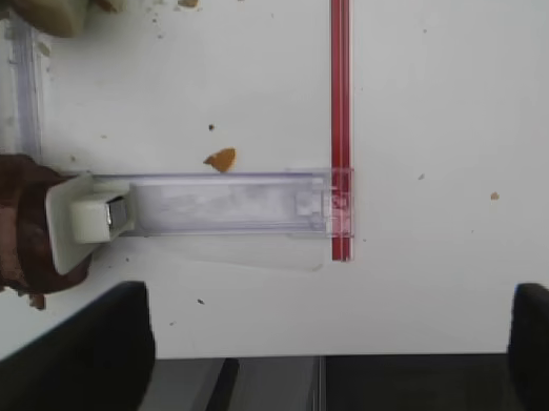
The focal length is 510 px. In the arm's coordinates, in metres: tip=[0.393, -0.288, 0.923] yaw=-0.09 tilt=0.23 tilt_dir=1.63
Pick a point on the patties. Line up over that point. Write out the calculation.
Patties: at (19, 222)
Going straight down, the gripper lands at: (339, 194)
Gap right in the picture ≈ -0.134 m
Gap up in the picture ≈ -0.001 m
Picture right, in the arm's axes = (cos(yaw), sin(yaw)) = (cos(-0.09), sin(-0.09)) = (0.996, -0.090)
Picture up, in the arm's axes = (-sin(yaw), cos(yaw)) = (0.090, 0.996)
Move = gap right × picture right + gap up × picture up = -0.134 × (0.996, -0.090) + (-0.001) × (0.090, 0.996) = (-0.134, 0.011) m
New position = tip + move = (0.393, -0.288) + (-0.134, 0.011) = (0.259, -0.277) m
Length of the move = √((-0.134)² + 0.011²) = 0.134 m
Lined up before the move (within 0.02 m)? 0.134 ≥ 0.02, so no
